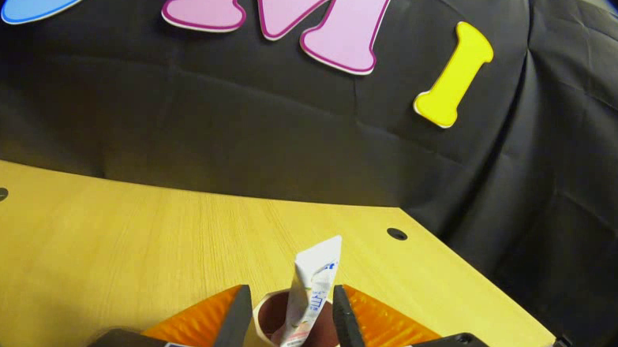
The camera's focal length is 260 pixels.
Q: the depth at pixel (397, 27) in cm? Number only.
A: 37.6
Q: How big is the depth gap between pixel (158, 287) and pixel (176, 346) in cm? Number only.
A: 17.3
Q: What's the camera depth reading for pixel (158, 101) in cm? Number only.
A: 32.9
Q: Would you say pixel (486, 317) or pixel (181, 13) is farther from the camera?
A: pixel (486, 317)
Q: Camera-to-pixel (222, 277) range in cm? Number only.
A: 29.7
